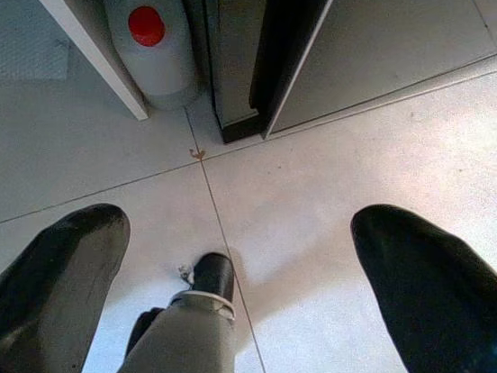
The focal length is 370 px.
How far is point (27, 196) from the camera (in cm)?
67.9
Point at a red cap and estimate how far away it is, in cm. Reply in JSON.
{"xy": [150, 37], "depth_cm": 46.3}
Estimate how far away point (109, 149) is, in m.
0.680
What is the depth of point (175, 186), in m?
0.668
